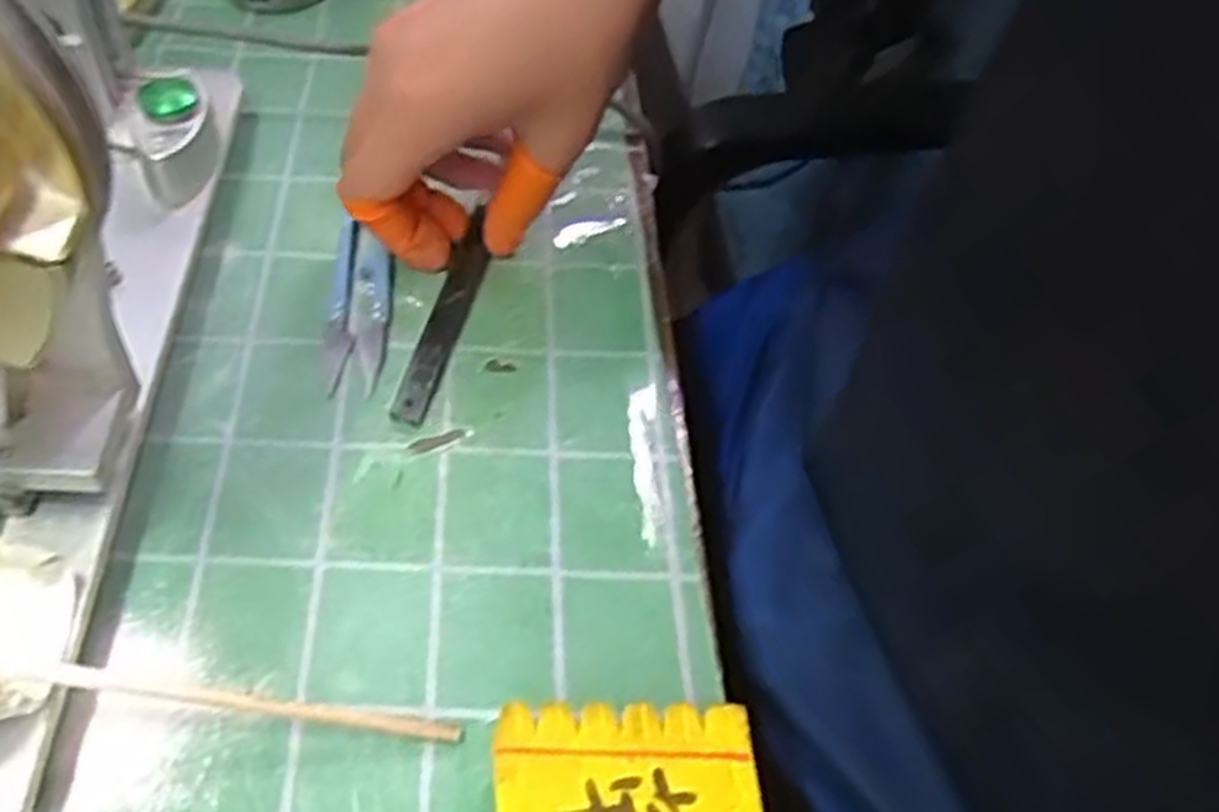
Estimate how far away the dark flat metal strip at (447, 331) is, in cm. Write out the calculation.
Opposite edges: (484, 210), (398, 424)
True span ~ 9.0 cm
Apparent span = sqrt((484 - 398)**2 + (424 - 210)**2) = 231 px
Focal length ~ 1000 px
Distance from the camera = focal length * true span / apparent span = 1000 * 9.0 / 231 = 39.0 cm
